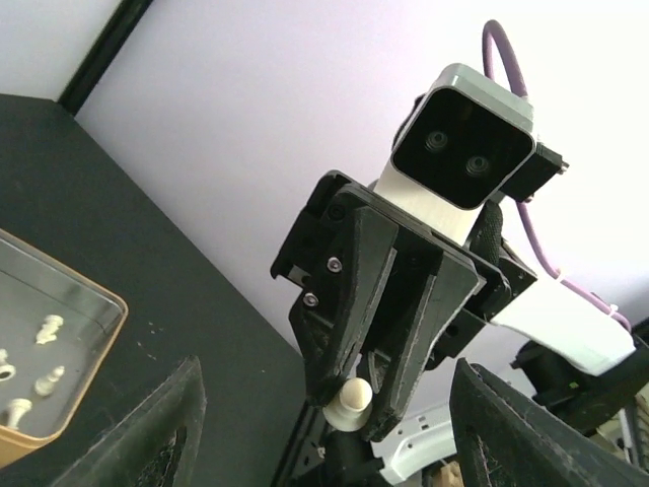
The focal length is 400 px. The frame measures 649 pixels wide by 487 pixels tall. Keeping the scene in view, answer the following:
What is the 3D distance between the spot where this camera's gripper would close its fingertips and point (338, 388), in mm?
26

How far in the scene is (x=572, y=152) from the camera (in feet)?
2.079

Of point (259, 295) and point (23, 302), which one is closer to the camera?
point (23, 302)

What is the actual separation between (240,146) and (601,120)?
0.602 metres

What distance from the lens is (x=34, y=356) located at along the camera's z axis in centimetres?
40.1

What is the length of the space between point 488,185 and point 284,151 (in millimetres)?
602

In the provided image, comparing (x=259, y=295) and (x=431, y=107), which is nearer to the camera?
(x=431, y=107)

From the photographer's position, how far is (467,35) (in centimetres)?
61.7

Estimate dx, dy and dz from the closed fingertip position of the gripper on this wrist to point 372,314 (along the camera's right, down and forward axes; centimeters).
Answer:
(1.5, -1.0, 4.0)

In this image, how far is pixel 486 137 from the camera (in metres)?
0.145

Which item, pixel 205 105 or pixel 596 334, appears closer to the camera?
pixel 596 334

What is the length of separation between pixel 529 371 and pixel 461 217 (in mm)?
357

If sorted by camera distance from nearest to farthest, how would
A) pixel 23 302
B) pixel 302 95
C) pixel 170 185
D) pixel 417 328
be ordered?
pixel 417 328 → pixel 23 302 → pixel 302 95 → pixel 170 185

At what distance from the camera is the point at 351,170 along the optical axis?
707mm

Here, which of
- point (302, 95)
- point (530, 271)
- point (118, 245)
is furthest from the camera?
point (302, 95)

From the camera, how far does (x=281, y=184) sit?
2.422 ft

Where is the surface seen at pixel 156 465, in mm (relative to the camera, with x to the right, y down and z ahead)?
(-33, 43, 77)

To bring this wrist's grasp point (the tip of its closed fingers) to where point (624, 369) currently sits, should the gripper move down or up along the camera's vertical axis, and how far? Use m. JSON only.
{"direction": "down", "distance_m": 0.086}

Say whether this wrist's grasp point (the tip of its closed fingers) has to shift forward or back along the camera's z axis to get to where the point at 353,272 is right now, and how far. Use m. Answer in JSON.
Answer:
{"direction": "forward", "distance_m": 0.047}

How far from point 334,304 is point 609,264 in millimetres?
680

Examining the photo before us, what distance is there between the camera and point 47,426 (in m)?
0.369

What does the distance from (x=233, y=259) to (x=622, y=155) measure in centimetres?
69.4

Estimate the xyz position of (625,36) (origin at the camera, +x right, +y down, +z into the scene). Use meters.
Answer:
(0.442, -0.310, 0.582)

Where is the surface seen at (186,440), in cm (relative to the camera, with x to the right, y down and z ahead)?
(-3.0, 4.2, 8.4)

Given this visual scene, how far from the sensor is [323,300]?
0.179 meters

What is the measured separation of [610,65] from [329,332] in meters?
0.678

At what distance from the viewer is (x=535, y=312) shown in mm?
330
